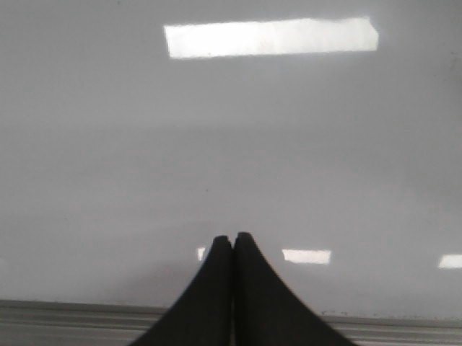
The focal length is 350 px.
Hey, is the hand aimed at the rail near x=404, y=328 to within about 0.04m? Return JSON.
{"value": false}
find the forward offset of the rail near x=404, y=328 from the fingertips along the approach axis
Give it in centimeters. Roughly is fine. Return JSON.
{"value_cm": 1}
